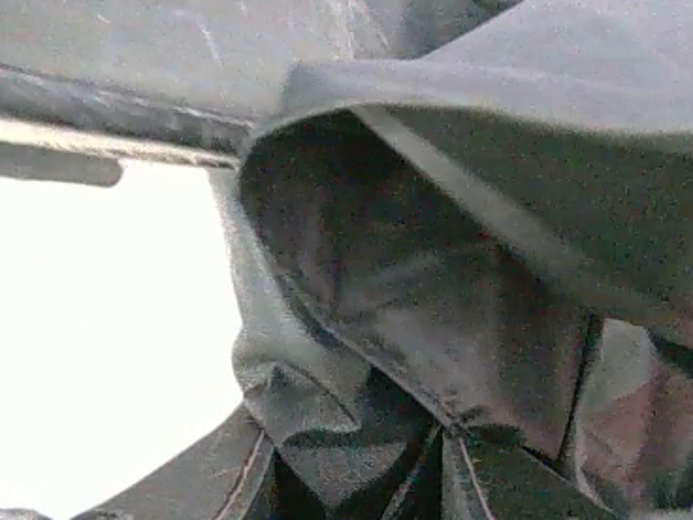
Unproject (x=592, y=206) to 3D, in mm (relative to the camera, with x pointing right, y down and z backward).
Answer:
(28, -6, -84)

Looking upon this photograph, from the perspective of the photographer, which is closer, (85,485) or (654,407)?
(654,407)

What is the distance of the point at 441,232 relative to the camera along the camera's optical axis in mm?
99

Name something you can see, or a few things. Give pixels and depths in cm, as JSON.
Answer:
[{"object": "umbrella", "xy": [622, 95], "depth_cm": 8.1}]

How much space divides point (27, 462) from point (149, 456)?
0.097ft

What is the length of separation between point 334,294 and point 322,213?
1.1cm

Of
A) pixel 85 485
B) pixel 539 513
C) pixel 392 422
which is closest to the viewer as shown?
pixel 539 513

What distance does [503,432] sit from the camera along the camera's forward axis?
0.354ft

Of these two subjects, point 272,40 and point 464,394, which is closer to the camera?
point 272,40

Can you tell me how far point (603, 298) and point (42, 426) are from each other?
131mm

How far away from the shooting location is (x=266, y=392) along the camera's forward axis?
0.10 m

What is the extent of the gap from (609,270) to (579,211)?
0.01 metres

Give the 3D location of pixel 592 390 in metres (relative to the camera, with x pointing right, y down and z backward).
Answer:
(0.042, 0.022, -0.122)

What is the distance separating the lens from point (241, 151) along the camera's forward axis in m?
0.08

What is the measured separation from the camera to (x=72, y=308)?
6.88 inches

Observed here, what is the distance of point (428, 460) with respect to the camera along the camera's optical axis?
0.340 feet

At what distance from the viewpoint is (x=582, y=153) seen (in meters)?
0.08

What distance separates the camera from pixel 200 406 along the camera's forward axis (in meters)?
0.17
